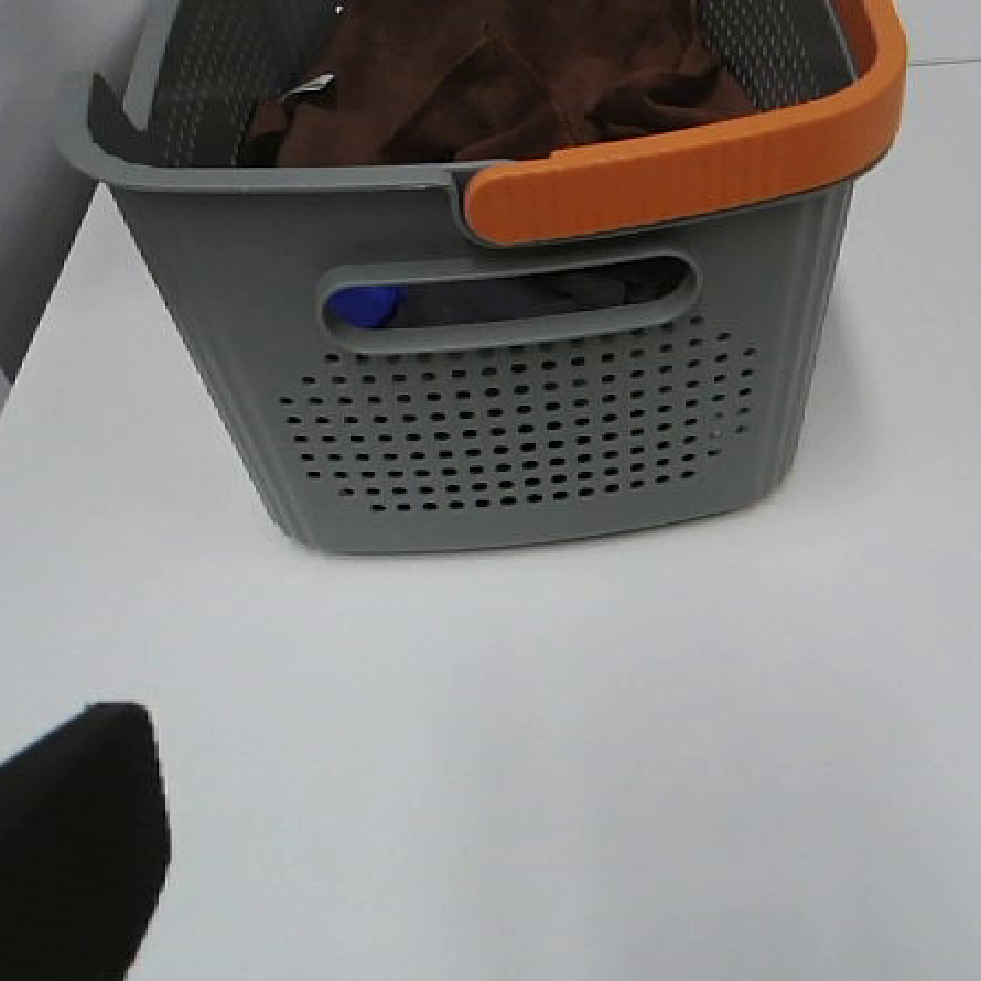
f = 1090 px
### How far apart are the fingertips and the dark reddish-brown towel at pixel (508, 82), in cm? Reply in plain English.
Right now, the dark reddish-brown towel at pixel (508, 82) is 42.4 centimetres from the gripper tips.

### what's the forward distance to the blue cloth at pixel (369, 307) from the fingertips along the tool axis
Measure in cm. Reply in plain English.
Moving straight along its axis, the tool tip reaches the level of the blue cloth at pixel (369, 307) after 26.8 centimetres.

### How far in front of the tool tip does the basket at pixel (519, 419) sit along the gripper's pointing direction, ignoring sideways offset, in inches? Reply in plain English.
The basket at pixel (519, 419) lies ahead of the gripper tips, along the gripper axis, by 10.6 inches.

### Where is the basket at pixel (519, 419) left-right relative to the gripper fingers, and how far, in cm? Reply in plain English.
Lining my fingers up with the basket at pixel (519, 419) takes a sideways move of 1.8 centimetres to the left.

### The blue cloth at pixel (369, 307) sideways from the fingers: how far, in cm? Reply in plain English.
The left/right displacement of the blue cloth at pixel (369, 307) relative to the tool tip is 6.8 centimetres to the left.

